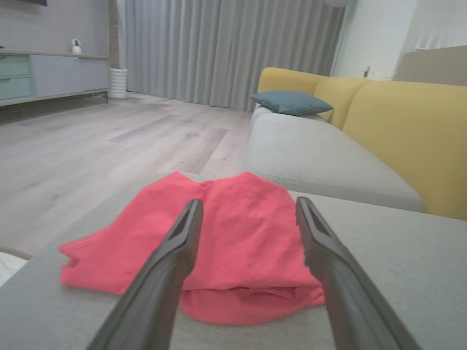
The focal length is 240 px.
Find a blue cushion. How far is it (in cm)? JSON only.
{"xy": [290, 102], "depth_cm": 168.7}
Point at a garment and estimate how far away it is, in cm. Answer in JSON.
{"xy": [233, 242], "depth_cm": 23.5}
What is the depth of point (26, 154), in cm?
127.3
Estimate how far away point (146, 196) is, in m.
0.29
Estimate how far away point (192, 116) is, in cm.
272.6
